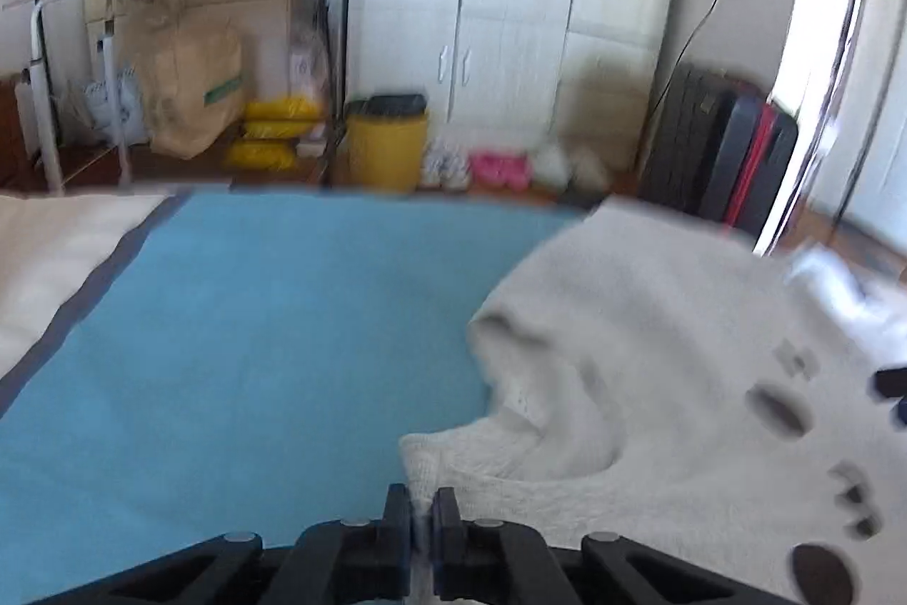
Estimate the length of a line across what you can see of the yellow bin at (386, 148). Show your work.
Actual size ~ 19.3 cm
Edge pixels: (348, 152), (423, 152)
Apparent size = 423 - 348 = 75 px
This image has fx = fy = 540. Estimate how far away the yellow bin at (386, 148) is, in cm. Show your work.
Distance = focal length * actual size / apparent size = 540 * 19.3 / 75 = 139.0 cm
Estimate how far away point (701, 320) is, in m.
0.298
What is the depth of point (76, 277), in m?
0.362
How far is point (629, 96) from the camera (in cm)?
150.7
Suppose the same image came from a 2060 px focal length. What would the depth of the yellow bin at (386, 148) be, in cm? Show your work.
Distance = focal length * actual size / apparent size = 2060 * 19.3 / 75 = 530.1 cm
